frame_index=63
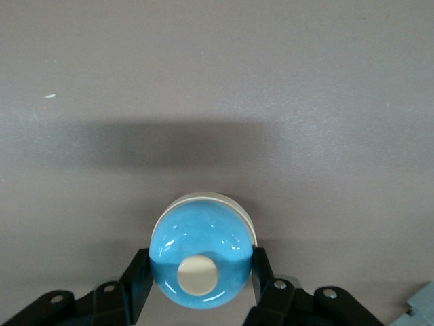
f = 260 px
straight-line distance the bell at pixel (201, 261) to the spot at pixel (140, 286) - 36 millimeters
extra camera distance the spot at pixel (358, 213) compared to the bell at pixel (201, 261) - 36 millimeters
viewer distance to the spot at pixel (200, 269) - 122 millimeters
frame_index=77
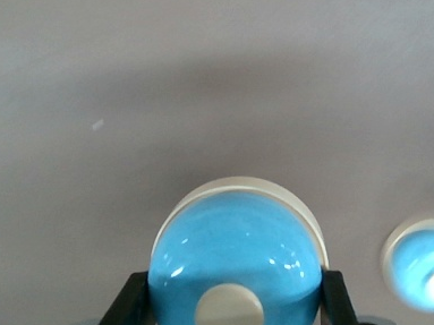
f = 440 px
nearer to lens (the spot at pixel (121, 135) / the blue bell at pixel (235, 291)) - The blue bell at pixel (235, 291)
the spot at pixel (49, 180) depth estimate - 366 millimeters
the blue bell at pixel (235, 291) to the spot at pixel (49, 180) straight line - 279 millimeters
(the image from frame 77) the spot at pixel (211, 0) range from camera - 305 millimeters
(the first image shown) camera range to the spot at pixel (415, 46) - 147 millimeters
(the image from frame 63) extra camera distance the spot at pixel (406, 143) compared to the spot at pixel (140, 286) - 21 millimeters
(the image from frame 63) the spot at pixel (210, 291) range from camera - 123 millimeters
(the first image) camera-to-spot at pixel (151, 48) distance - 155 millimeters
